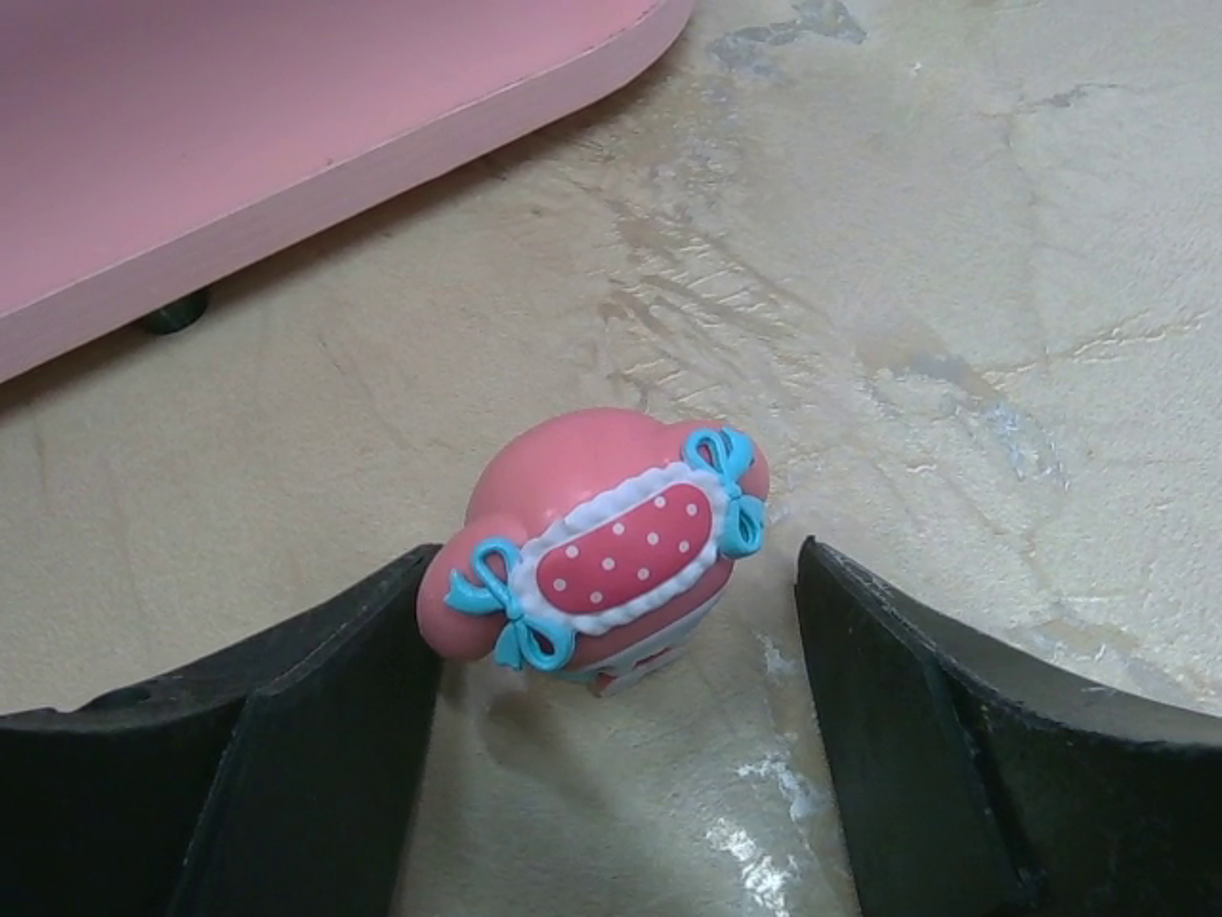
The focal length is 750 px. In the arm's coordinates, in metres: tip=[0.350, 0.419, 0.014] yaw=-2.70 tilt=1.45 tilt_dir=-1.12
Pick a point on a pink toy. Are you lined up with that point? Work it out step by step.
Pink toy: at (613, 520)
Going straight down, the gripper lands at: (619, 560)
Gap right in the picture ≈ 0.002 m
Gap up in the picture ≈ -0.017 m, after correcting for the viewing angle (in raw pixels, the point is above the landing spot)
Picture right, in the arm's axes = (cos(yaw), sin(yaw)) = (cos(-2.70), sin(-2.70)) = (-0.904, -0.427)
Picture up, in the arm's axes = (-sin(yaw), cos(yaw)) = (0.427, -0.904)
Move = gap right × picture right + gap up × picture up = 0.002 × (-0.904, -0.427) + (-0.017) × (0.427, -0.904) = (-0.009, 0.015) m
Target = tip + move = (0.350, 0.419) + (-0.009, 0.015) = (0.341, 0.434) m
Length of the move = √((-0.009)² + 0.015²) = 0.017 m
Lined up (within 0.02 m)? 0.017 < 0.02, so yes
